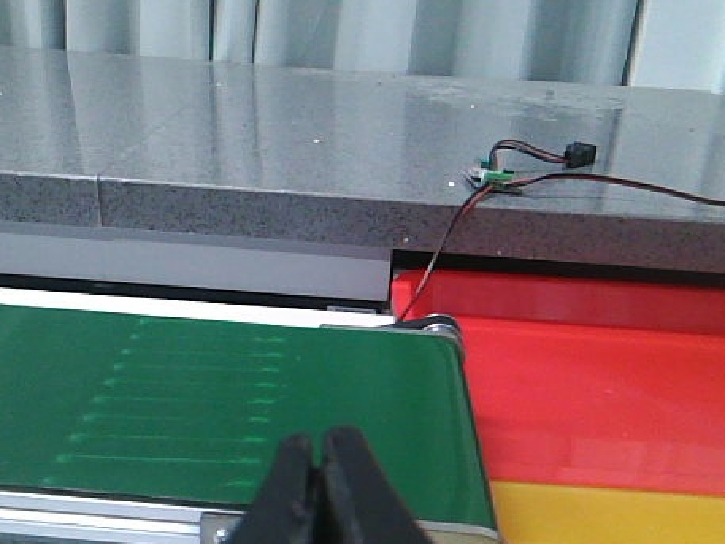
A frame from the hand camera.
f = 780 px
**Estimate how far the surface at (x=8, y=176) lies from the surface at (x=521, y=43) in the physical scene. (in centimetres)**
77.9 centimetres

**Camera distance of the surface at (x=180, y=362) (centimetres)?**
38.4 centimetres

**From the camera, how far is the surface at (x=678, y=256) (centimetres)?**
58.3 centimetres

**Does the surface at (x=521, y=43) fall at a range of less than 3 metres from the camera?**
yes

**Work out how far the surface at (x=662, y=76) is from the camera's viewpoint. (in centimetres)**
112.8 centimetres

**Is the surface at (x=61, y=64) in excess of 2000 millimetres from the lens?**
no

